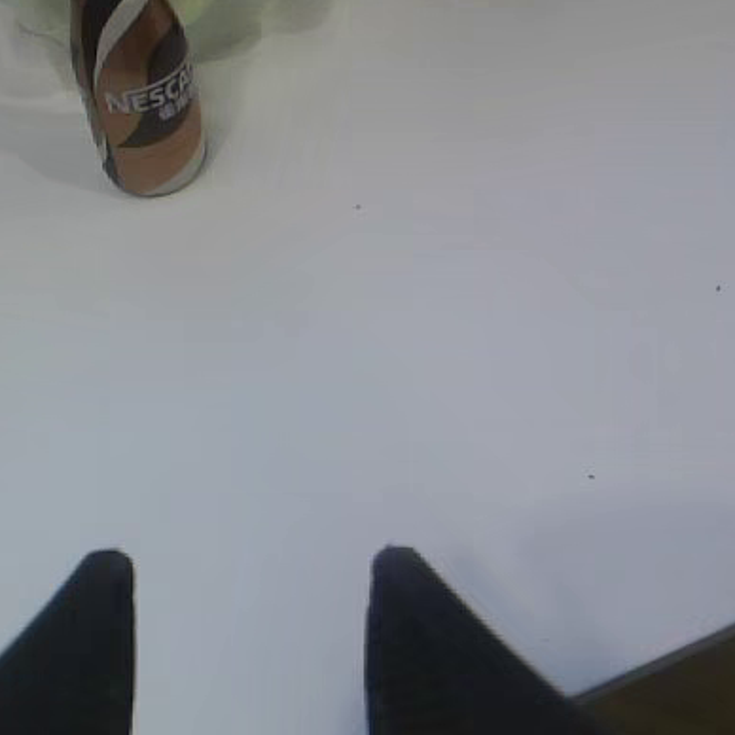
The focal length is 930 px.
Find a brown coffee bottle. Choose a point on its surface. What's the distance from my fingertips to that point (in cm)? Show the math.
Where the fingertips would meet: at (250, 616), depth: about 12.0 cm
Brown coffee bottle: at (131, 61), depth: about 43.3 cm
Forward = object depth - fingertip depth = 43.3 - 12.0 = 31.3 cm
Right of the fingertips: about -4.9 cm
Down from the fingertips: about -17.5 cm
Total distance = sqrt(forward^2 + right^2 + down^2) = sqrt(31.3^2 + (-4.9)^2 + (-17.5)^2) = 36.2 cm
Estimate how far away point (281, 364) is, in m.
0.419
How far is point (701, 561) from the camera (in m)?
0.341
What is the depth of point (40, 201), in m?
0.506
